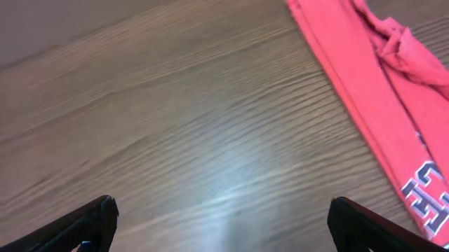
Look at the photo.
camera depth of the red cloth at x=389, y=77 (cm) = 31.6
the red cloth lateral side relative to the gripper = right
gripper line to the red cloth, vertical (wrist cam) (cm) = 0.1 up
